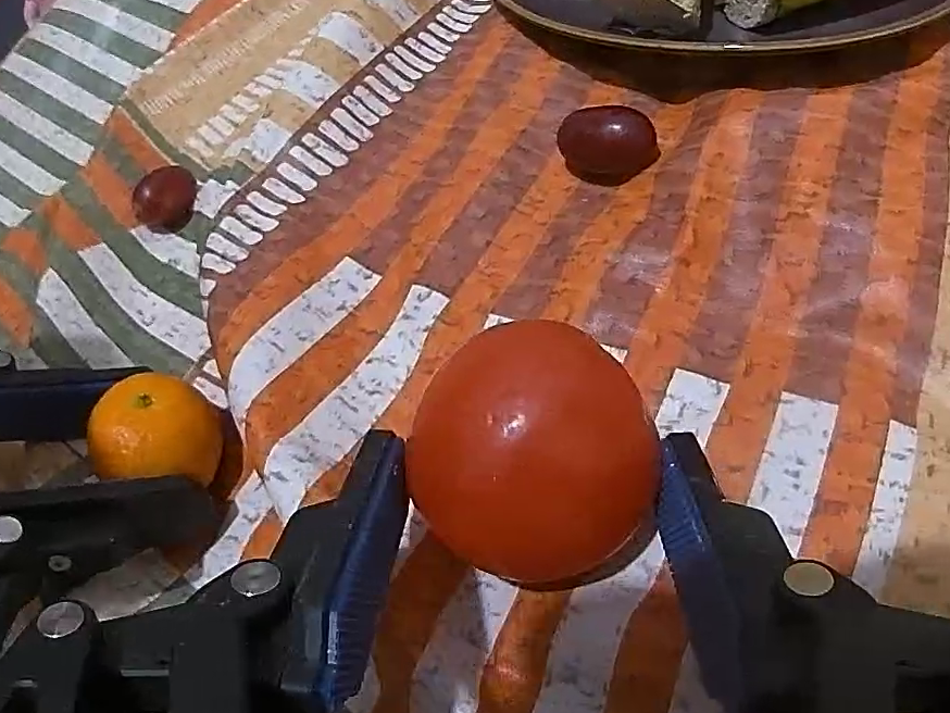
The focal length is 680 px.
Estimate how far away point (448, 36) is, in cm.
23.1
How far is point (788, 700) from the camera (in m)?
0.060
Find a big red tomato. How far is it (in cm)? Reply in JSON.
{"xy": [533, 452], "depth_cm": 10.2}
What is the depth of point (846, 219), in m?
0.146
